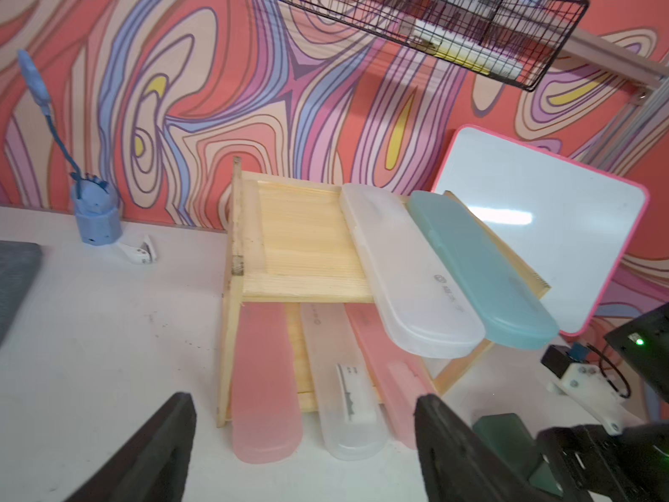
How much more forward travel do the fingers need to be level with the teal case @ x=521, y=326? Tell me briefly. Something like 0.110 metres.
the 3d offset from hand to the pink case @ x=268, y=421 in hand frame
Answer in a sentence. Go 0.043 metres left, 0.208 metres down and 0.134 metres forward.
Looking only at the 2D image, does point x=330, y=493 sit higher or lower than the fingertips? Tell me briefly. In the 2D image, point x=330, y=493 appears lower than the fingertips.
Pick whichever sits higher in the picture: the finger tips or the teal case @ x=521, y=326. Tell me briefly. In the picture, the teal case @ x=521, y=326 appears higher than the finger tips.
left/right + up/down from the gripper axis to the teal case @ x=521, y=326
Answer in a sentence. The in-plane displacement from the gripper axis to the teal case @ x=521, y=326 amounts to 0.167 metres right and 0.063 metres down.
